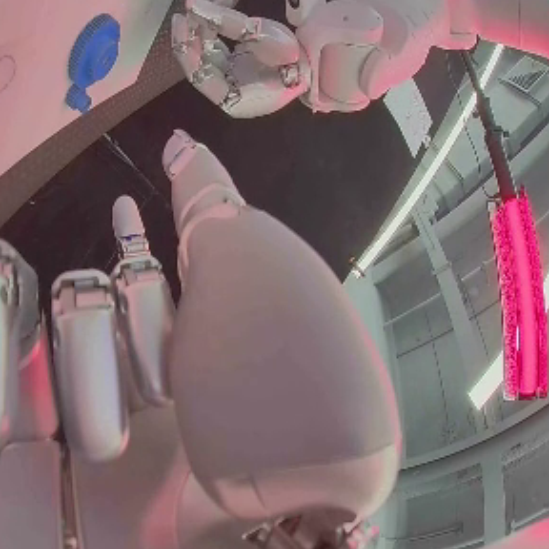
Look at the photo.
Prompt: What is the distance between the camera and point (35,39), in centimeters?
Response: Point (35,39) sits about 8.9 cm away.

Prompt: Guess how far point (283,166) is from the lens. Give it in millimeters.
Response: 1074 mm.

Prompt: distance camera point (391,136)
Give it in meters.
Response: Roughly 1.132 m from the viewpoint.

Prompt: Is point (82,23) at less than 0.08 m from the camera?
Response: no

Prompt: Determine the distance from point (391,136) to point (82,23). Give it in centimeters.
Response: Roughly 128.7 cm.

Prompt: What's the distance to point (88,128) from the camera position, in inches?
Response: 10.4 in.

